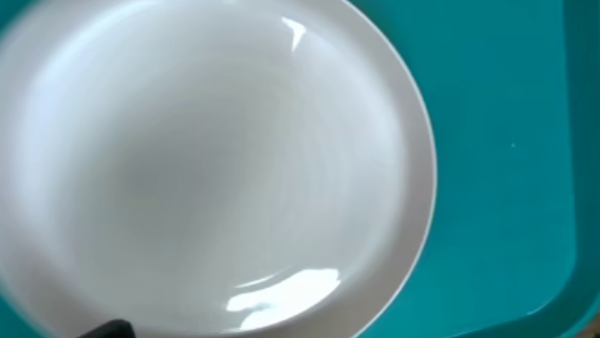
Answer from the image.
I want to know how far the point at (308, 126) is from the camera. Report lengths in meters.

0.217

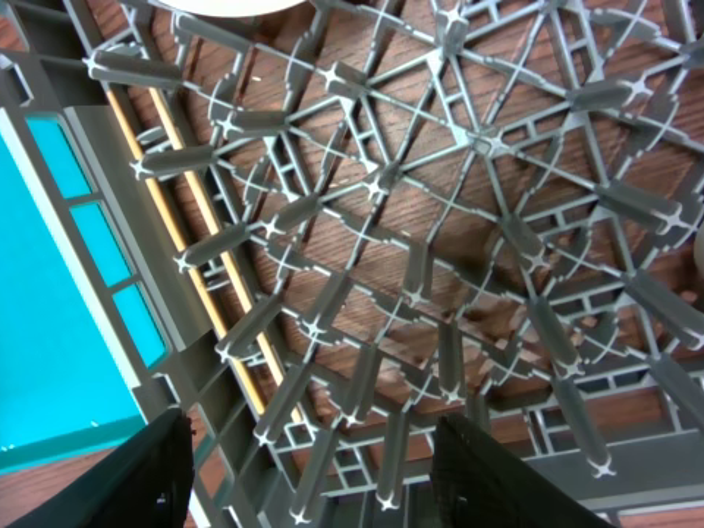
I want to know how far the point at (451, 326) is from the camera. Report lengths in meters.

0.304

